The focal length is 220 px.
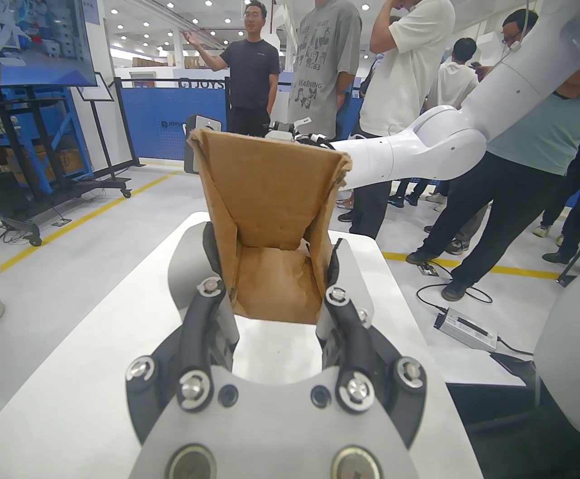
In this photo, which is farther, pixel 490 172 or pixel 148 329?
pixel 490 172

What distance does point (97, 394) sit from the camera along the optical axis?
260 millimetres

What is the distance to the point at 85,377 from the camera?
274mm

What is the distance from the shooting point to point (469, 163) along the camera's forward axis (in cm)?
37.2

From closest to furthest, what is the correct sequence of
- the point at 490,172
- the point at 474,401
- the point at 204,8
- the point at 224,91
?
the point at 474,401
the point at 490,172
the point at 224,91
the point at 204,8

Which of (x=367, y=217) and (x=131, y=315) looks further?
(x=367, y=217)

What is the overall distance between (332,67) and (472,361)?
4.658 ft

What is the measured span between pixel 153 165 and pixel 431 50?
3.522 meters

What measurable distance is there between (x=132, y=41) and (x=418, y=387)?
5528 millimetres

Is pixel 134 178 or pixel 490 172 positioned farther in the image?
pixel 134 178

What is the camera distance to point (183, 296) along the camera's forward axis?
0.087m

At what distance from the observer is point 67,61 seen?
61.12 inches

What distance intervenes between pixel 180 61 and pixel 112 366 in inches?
195.55

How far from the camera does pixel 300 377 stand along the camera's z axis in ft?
1.020

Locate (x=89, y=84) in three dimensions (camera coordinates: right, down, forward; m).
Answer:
(-1.705, -1.450, 1.810)

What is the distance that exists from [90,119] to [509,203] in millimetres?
3786

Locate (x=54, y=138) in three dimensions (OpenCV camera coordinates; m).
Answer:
(-2.270, -1.067, 2.020)

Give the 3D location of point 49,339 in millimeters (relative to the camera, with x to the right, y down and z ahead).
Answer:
(-1024, 433, 892)

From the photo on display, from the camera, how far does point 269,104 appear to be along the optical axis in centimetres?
220.3

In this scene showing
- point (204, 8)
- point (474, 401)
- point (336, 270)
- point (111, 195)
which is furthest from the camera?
point (204, 8)

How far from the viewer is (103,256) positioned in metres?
1.419

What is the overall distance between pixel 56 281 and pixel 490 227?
2467 mm

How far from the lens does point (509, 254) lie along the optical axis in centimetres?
176.7
